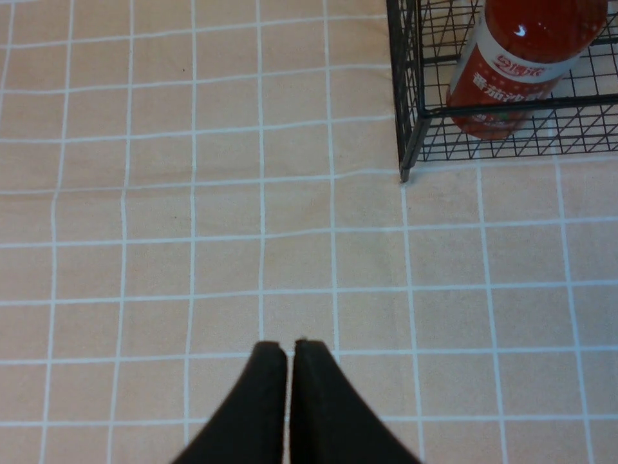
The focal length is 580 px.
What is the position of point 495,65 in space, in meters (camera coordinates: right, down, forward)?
(0.087, -0.078, 0.280)

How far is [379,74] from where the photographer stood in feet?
1.344

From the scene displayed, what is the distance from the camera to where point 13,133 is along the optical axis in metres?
0.414

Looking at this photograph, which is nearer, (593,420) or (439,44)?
(593,420)

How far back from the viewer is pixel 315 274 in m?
0.380

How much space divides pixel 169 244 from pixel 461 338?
199 mm

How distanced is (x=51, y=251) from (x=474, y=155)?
29.3cm

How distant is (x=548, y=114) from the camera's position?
0.394 metres

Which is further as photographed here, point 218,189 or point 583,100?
point 218,189

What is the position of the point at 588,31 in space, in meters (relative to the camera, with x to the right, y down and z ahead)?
(0.116, -0.083, 0.251)

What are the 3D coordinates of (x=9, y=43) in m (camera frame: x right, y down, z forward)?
(-0.227, -0.143, 0.433)

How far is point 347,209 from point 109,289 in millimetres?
169

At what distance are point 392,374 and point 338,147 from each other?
154mm

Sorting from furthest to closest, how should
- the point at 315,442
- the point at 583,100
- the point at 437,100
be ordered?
the point at 437,100
the point at 583,100
the point at 315,442

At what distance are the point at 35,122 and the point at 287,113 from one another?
0.185 meters

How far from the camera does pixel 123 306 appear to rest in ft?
1.256

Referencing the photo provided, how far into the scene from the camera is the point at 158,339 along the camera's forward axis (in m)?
0.376

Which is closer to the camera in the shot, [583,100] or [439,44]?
[583,100]

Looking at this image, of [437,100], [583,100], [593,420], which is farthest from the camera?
[437,100]

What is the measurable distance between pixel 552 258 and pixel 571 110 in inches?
3.93

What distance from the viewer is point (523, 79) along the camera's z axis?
28.0cm

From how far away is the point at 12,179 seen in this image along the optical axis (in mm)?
405

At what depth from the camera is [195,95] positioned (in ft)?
1.362
